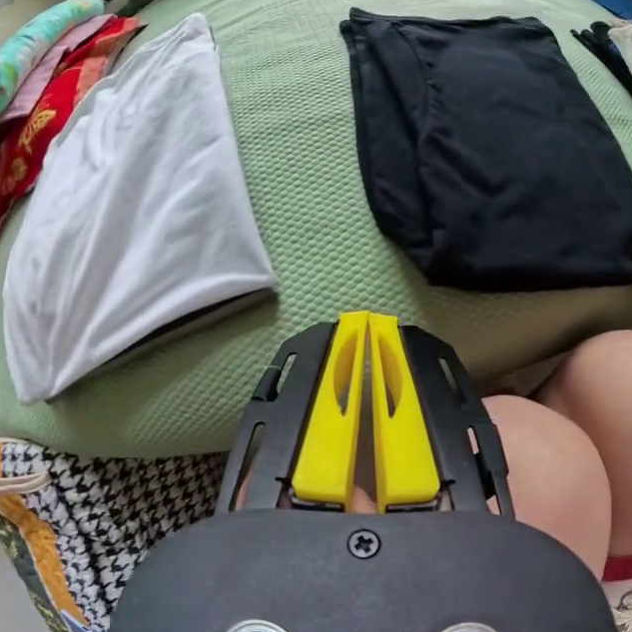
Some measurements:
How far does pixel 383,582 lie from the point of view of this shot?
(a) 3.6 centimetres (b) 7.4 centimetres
a
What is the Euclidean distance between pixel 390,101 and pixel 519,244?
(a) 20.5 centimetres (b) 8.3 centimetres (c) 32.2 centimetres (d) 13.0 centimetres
a
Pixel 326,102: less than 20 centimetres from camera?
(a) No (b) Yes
a
